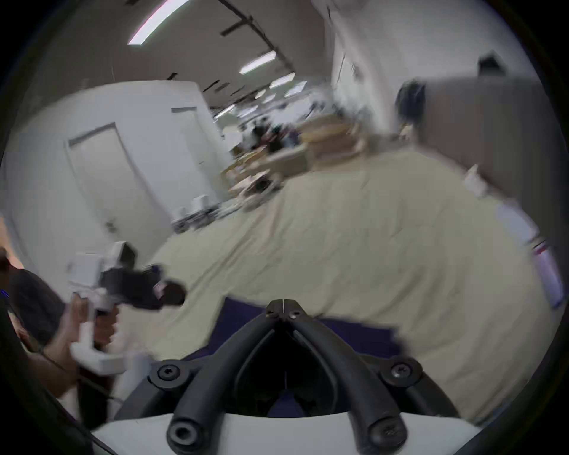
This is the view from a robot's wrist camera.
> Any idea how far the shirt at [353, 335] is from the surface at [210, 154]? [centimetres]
381 centimetres
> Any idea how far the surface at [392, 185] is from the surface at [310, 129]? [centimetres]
91 centimetres
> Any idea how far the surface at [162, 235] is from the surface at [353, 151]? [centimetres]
257 centimetres
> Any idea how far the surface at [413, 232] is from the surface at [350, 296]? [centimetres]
22 centimetres
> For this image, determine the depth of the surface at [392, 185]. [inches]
20 inches
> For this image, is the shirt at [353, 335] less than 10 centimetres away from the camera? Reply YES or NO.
NO
